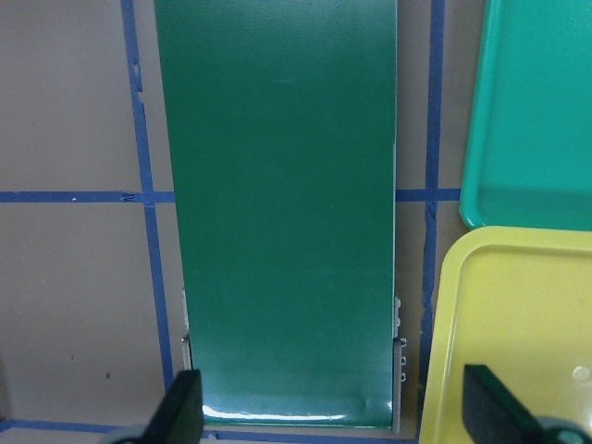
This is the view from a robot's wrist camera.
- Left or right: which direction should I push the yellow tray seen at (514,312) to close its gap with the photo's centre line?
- Left
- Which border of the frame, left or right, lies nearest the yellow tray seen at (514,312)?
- Right
